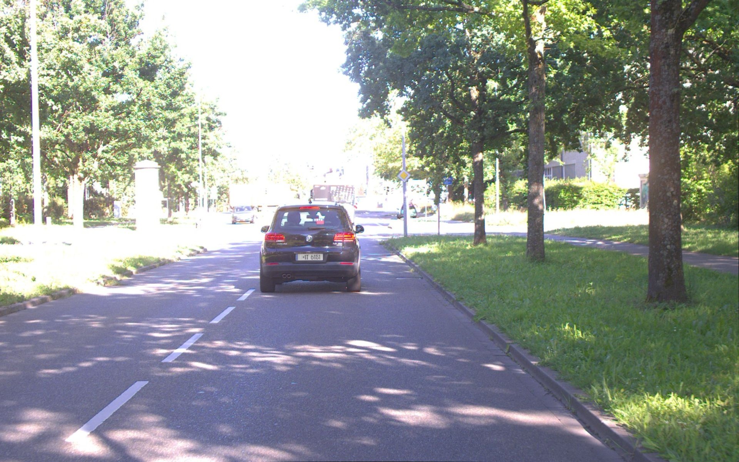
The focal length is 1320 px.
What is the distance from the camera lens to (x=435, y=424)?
30.4ft

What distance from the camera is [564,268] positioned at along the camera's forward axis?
26499 mm

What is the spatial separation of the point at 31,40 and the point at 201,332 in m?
14.0

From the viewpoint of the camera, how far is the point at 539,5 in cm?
2658

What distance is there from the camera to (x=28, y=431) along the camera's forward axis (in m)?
9.00

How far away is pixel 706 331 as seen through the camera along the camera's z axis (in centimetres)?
1443

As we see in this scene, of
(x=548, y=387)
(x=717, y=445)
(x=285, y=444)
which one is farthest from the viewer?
(x=548, y=387)

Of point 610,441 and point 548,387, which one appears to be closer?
point 610,441

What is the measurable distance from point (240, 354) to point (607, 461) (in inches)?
250

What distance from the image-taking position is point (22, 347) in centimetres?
1518

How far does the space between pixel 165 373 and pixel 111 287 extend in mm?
15617

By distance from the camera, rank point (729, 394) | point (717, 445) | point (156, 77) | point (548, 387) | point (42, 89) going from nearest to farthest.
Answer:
point (717, 445) → point (729, 394) → point (548, 387) → point (42, 89) → point (156, 77)

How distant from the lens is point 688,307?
642 inches

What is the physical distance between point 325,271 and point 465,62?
48.9 feet

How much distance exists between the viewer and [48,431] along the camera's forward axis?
903 centimetres

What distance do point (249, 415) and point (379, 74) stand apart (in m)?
30.7

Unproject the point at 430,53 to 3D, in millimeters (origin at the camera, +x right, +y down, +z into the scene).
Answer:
(1821, -4900, 37672)

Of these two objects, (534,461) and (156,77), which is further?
(156,77)

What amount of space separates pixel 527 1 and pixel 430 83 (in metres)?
9.97

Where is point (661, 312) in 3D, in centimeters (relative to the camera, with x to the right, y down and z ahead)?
(364, 105, 1631)

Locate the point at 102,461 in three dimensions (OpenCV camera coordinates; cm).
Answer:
(-159, 140, 792)

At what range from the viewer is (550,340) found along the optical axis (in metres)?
13.2
